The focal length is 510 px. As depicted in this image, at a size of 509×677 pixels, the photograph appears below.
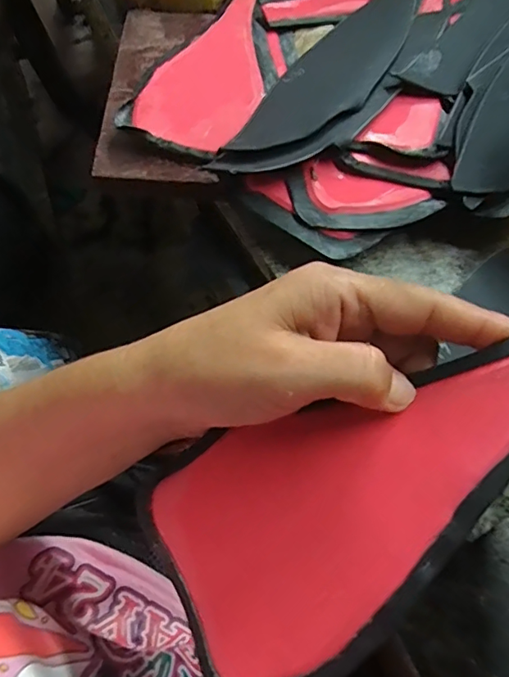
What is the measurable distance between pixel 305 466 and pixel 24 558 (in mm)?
213

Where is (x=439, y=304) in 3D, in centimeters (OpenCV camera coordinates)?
(6.6, -1.2, 18.2)

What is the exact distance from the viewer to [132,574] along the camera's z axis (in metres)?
0.318

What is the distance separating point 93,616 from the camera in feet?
0.982

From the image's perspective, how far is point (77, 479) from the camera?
248 millimetres

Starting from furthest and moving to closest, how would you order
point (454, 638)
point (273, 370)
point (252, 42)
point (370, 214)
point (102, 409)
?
point (252, 42) > point (370, 214) > point (454, 638) > point (102, 409) > point (273, 370)

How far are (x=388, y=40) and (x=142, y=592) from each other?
42.1cm

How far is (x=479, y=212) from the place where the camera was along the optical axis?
1.109ft

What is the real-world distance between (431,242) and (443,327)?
198 millimetres

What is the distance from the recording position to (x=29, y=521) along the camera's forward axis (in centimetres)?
26.7

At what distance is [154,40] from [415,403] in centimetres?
37.0

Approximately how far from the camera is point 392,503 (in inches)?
7.15

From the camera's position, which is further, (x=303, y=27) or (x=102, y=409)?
(x=303, y=27)

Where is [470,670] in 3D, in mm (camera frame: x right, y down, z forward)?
(114, 176, 267)

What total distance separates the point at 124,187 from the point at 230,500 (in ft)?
3.818

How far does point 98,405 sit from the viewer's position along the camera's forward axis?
0.207m

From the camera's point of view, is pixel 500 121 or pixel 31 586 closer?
pixel 31 586

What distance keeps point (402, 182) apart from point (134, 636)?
1.081 feet

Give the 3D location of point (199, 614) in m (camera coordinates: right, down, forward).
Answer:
(-0.021, 0.107, 0.196)

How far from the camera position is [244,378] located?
0.175m

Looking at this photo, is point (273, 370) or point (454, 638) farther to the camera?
point (454, 638)

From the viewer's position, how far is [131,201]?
4.137 ft

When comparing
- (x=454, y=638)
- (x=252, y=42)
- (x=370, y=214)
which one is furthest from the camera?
(x=252, y=42)
